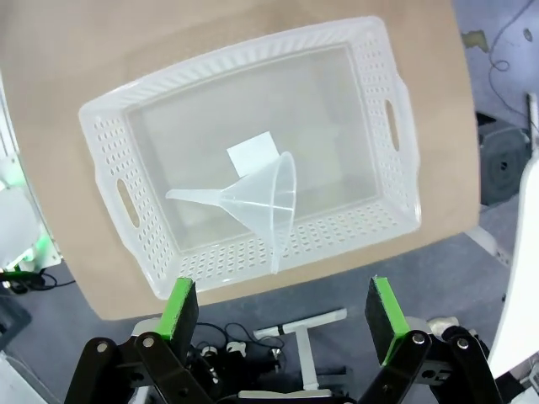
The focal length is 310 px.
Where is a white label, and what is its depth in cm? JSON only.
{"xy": [257, 151], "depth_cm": 33.2}
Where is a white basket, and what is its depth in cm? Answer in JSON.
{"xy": [133, 143], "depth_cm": 31.8}
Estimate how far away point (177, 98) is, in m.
0.307
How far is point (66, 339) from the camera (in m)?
1.376
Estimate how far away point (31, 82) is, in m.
0.282
